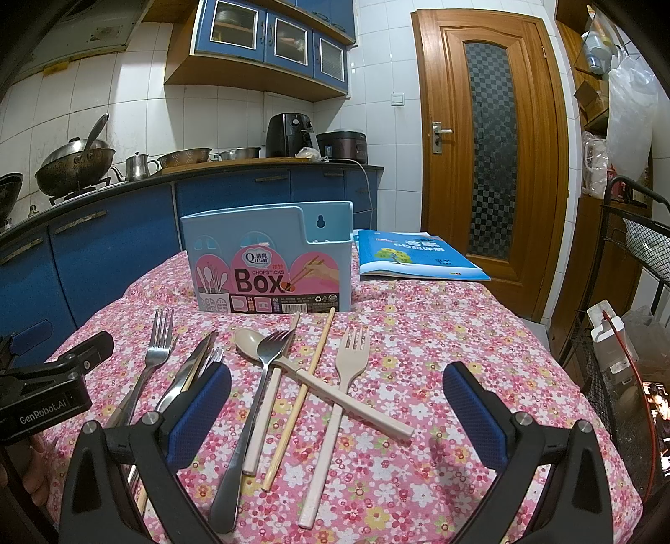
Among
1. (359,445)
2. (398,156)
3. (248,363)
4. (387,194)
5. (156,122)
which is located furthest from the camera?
(387,194)

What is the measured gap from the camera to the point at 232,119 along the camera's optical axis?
3.525 feet

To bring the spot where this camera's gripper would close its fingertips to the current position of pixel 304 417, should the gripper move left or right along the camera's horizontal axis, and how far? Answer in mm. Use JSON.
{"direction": "left", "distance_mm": 21}

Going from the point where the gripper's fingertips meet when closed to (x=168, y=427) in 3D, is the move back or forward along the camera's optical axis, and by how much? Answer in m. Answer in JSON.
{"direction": "back", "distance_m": 0.071}

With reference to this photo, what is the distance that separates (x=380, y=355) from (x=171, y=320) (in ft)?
0.733

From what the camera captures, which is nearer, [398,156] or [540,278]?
[540,278]

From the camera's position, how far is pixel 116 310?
270 millimetres

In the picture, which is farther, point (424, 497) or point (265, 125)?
point (265, 125)

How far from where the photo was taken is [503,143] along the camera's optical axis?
3.157 ft

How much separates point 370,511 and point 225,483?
77mm

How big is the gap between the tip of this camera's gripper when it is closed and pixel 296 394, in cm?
5.9

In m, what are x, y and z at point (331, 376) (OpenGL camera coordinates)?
(-0.003, -0.063, -0.182)

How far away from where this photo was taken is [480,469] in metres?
0.101

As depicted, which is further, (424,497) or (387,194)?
(387,194)

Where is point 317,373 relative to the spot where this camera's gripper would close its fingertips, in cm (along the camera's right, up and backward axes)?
(-1.5, -2.5, -5.7)

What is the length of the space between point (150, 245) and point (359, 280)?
57.5 centimetres

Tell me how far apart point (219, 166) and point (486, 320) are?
0.756 meters

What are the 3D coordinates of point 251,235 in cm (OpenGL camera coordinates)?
(-8.3, 5.5, -24.0)

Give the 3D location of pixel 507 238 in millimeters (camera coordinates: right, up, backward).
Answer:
(938, 287, -1156)

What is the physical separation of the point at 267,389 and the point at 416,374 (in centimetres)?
10.9

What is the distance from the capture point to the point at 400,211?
151.3 cm

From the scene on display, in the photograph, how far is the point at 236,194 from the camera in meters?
0.743

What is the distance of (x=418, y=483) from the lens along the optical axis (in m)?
0.101

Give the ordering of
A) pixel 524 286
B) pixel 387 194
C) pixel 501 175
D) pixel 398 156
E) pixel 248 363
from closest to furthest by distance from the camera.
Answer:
1. pixel 248 363
2. pixel 501 175
3. pixel 524 286
4. pixel 398 156
5. pixel 387 194

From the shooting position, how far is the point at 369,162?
148.6 cm

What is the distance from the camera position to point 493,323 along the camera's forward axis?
235 mm
